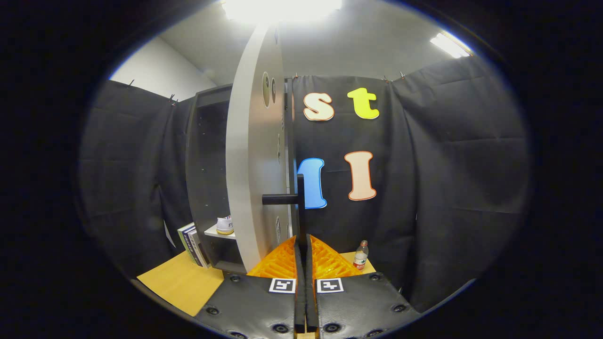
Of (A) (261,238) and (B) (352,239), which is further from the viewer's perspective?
(B) (352,239)

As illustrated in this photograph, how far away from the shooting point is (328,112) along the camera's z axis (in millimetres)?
860

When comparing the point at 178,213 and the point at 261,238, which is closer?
the point at 261,238

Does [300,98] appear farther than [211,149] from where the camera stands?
Yes

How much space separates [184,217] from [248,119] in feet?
3.664

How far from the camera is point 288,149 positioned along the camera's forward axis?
42.1cm

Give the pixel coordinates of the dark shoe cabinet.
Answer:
(207,155)

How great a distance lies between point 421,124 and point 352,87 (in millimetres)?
529

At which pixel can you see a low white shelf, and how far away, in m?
(214, 232), 0.470 m

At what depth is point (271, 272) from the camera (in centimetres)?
7.1

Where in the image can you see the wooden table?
(179, 282)

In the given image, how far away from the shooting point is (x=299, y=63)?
165.0 centimetres

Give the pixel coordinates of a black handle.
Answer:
(300,197)

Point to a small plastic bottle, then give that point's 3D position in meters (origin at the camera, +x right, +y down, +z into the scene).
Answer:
(361,254), at (0.247, 0.409, 0.576)

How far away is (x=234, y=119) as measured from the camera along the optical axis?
0.077 meters

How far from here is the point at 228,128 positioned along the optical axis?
0.252ft

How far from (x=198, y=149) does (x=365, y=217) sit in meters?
0.923

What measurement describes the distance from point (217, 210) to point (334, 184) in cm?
62.3

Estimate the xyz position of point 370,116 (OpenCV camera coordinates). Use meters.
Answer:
(0.401, -0.425, 0.844)

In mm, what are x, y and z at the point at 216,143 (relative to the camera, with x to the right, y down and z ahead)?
(-421, -175, 627)

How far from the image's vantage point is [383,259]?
75.6cm

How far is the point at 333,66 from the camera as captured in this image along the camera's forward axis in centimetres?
161.2
